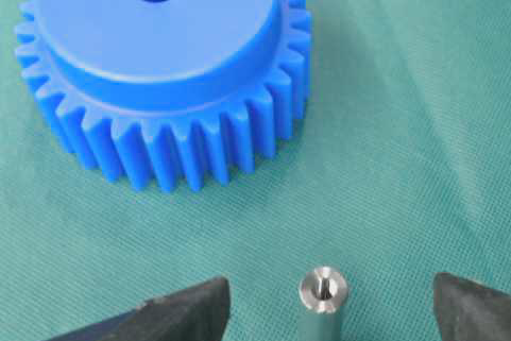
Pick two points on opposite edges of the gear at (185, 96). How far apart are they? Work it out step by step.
Physical size ≈ 7.0 cm
Endpoints: (33, 96), (308, 96)
Size in pixels = 308 - 33 = 275 px
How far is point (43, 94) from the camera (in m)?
0.16
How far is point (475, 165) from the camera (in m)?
0.19
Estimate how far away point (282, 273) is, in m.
0.18
